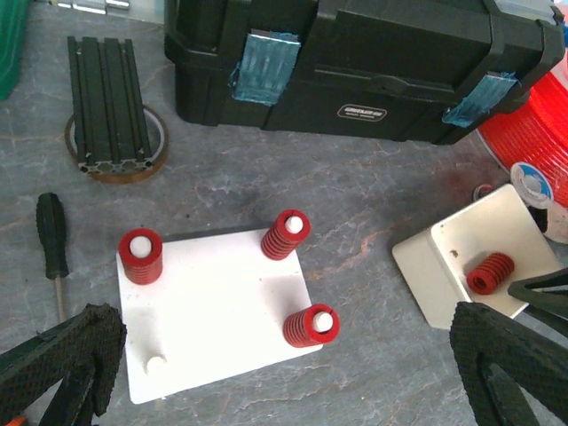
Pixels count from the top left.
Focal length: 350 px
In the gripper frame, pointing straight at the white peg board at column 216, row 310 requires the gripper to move down.
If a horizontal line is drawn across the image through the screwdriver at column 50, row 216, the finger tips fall below it.
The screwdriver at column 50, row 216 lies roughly 28 cm from the fingertips.
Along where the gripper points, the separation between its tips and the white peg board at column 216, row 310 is 16 cm.
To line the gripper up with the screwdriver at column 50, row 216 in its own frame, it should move 21 cm to the left and 4 cm down.
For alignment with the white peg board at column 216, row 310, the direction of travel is left.
